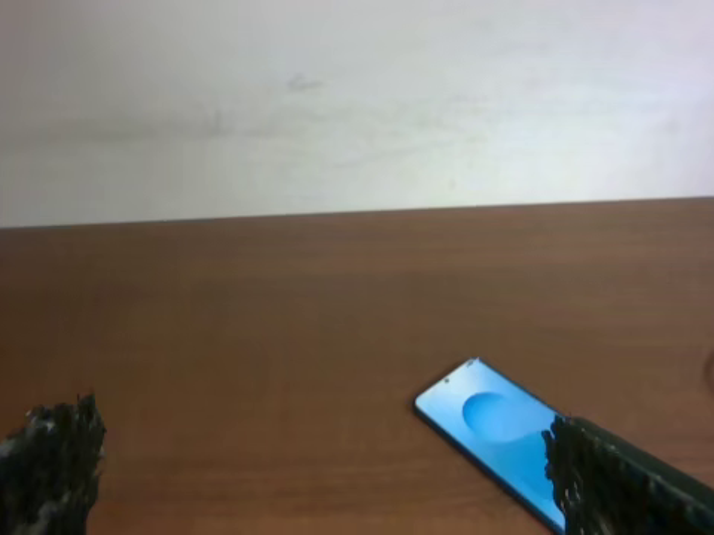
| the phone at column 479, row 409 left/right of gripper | right |
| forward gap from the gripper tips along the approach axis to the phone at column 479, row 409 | 20.3cm |
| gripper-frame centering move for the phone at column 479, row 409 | 10.8cm right / 17.8cm down |
